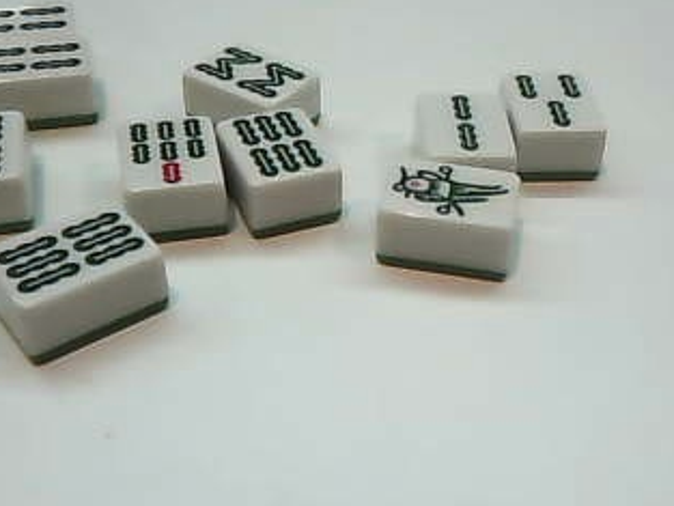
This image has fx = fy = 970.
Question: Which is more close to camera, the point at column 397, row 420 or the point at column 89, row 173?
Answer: point at column 397, row 420

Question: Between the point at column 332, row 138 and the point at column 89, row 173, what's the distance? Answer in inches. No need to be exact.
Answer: 4

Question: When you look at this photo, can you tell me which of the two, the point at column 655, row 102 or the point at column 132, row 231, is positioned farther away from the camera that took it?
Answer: point at column 655, row 102

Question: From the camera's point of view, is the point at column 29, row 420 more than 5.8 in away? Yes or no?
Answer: Yes

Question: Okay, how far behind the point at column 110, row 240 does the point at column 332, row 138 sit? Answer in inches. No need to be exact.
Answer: 3

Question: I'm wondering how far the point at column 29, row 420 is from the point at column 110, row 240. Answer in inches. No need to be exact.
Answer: 2

